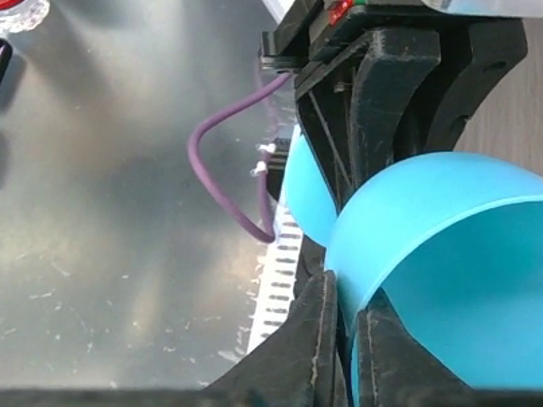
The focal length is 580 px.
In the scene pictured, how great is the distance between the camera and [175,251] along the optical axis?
52.4 centimetres

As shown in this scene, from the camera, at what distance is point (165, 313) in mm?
499

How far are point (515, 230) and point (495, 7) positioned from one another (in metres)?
0.062

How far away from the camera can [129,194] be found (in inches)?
22.10

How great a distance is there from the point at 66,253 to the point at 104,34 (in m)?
0.253

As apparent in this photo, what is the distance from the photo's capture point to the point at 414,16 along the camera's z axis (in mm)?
174

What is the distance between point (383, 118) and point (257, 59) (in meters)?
0.420

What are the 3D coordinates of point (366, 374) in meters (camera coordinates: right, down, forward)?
(0.014, 0.025, 0.085)

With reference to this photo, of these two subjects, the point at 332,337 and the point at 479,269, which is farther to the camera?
the point at 479,269

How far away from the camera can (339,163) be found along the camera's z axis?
0.805 ft

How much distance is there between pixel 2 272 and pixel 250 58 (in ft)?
1.001

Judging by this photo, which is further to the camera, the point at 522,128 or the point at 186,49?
the point at 186,49

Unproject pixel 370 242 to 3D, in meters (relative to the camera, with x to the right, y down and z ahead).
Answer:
(0.023, 0.009, 0.131)

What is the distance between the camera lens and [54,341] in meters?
0.510

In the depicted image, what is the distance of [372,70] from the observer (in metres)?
0.178

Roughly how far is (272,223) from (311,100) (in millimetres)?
268

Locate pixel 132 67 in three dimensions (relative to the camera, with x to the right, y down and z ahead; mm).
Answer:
(-140, -139, 631)

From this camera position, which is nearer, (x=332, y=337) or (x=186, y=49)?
(x=332, y=337)

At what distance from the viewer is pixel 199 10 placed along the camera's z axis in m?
0.649

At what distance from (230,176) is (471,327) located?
1.315ft

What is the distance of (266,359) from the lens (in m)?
0.093

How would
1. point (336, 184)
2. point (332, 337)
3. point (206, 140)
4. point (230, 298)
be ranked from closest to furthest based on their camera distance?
point (332, 337) → point (336, 184) → point (230, 298) → point (206, 140)

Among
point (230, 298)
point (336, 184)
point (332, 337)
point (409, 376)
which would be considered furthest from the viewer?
point (230, 298)
